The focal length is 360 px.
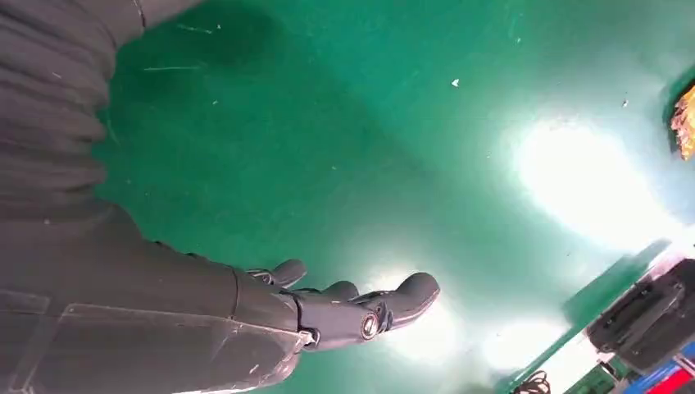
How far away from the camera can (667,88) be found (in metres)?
0.298

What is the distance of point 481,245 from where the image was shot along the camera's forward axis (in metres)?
0.313

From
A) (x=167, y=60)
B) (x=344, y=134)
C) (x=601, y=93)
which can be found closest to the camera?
(x=167, y=60)

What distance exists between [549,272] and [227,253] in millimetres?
394

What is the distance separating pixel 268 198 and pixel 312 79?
6.4 centimetres

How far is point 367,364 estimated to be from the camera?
1.155 feet

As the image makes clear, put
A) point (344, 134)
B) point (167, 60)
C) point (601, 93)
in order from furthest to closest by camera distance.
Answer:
1. point (601, 93)
2. point (344, 134)
3. point (167, 60)

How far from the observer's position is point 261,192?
18.0 centimetres

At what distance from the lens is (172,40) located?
0.413 ft

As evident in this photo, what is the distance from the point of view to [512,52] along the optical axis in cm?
20.0

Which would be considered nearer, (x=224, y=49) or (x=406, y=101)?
(x=224, y=49)

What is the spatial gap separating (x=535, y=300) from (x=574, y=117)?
0.293 m

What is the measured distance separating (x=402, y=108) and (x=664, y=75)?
0.824 feet

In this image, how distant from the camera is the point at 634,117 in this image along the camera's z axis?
30.2 cm

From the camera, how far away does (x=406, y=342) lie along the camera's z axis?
364 mm

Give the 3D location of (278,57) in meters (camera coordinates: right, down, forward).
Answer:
(-0.029, -0.059, 0.146)

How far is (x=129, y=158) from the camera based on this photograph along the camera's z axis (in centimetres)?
14.2

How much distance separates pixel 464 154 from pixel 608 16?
0.121 meters

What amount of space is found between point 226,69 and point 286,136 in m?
0.040

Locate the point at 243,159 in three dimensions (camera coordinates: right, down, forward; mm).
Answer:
(-49, -19, 165)

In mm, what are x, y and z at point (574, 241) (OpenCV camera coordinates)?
(260, 48, 405)

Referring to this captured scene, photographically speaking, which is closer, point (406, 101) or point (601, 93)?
point (406, 101)

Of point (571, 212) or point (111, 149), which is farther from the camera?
point (571, 212)
